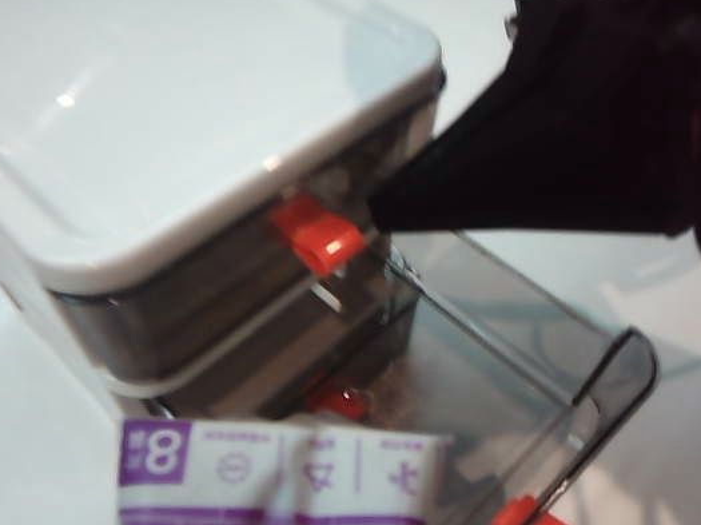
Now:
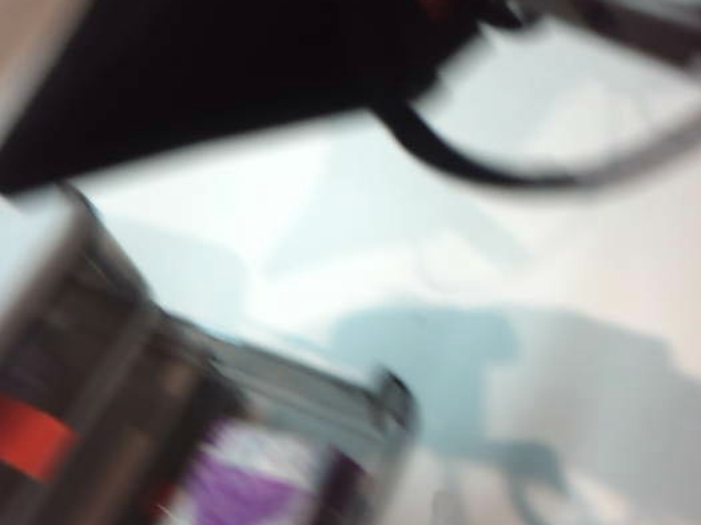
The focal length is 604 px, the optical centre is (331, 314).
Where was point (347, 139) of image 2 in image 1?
hidden
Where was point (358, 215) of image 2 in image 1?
hidden
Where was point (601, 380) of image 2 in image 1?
out of view
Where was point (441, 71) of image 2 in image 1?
moved
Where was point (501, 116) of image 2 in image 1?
out of view
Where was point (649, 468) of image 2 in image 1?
out of view
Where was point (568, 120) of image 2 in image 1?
out of view
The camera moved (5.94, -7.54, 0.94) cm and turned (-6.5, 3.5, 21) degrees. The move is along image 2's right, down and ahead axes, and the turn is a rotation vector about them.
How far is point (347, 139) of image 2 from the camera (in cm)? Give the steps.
In image 1: hidden, so can't triangulate
Depth by eye ≈ 35.9 cm
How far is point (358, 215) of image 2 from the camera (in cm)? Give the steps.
In image 1: hidden, so can't triangulate
Depth by eye ≈ 33.3 cm
